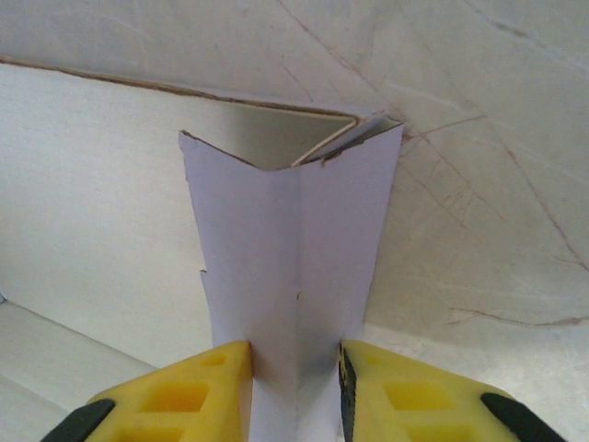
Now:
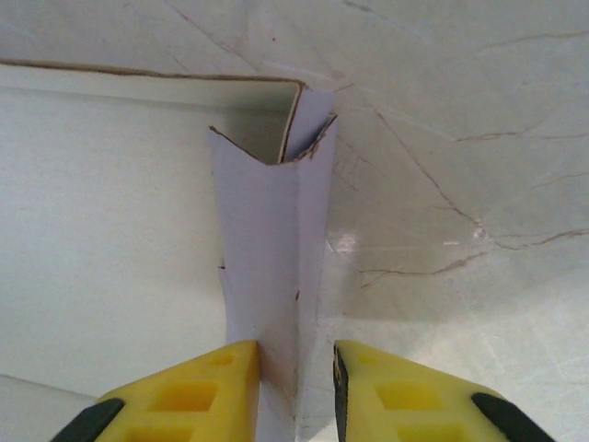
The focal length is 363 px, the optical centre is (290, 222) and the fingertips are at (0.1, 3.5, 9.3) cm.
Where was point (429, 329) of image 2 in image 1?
[518, 379]
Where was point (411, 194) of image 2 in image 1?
[530, 241]
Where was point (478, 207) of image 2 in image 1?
out of view
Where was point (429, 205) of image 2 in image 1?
[549, 255]
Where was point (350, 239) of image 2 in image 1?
[445, 275]
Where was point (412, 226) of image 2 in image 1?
[523, 274]
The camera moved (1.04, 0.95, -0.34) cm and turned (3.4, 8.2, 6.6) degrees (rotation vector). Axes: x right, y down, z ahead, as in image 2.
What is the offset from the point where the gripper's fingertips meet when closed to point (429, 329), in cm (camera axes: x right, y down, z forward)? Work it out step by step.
In image 1: (518, 379)
Lens distortion: small
Corrected for the turn = (518, 379) rotated by (-3.4, -8.2, -6.6) degrees = (472, 369)
Shift in x = 472 - 429 = 43 px
Pixels from centre = 472 - 290 = 182 px
Depth = (focal length * move right - pixels from centre * move ahead) / shift = (363 * 1.04 - 182 * (-0.34)) / 43 = (377.52 - (-61.88)) / 43 = 439.4 / 43 = 10.2 cm
Right of the camera = (x - centre x) * depth / focal length = (429 - 290) * 10.2 / 363 = 3.9 cm
Down from the camera = (y - centre y) * depth / focal length = (329 - 222) * 10.2 / 363 = 3.0 cm
From the fingertips = (right, down, depth) - fingertips = (3.9, 3.0, 10.2) - (0.1, 3.5, 9.3) = (3.8, -0.5, 0.9) cm
If I closed now, would that point be between the fingertips? maybe
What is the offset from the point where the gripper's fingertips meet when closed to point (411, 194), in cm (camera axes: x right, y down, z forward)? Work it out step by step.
In image 1: (530, 241)
Lens distortion: small
Corrected for the turn = (530, 241) rotated by (-3.4, -8.2, -6.6) degrees = (464, 238)
Shift in x = 464 - 411 = 53 px
Pixels from centre = 464 - 290 = 174 px
Depth = (focal length * move right - pixels from centre * move ahead) / shift = (363 * 1.04 - 174 * (-0.34)) / 53 = (377.52 - (-59.16)) / 53 = 436.68 / 53 = 8.2 cm
Right of the camera = (x - centre x) * depth / focal length = (411 - 290) * 8.2 / 363 = 2.7 cm
Down from the camera = (y - centre y) * depth / focal length = (194 - 222) * 8.2 / 363 = -0.6 cm
From the fingertips = (right, down, depth) - fingertips = (2.7, -0.6, 8.2) - (0.1, 3.5, 9.3) = (2.6, -4.1, -1.1) cm
If I closed now, would that point be between the fingertips? no
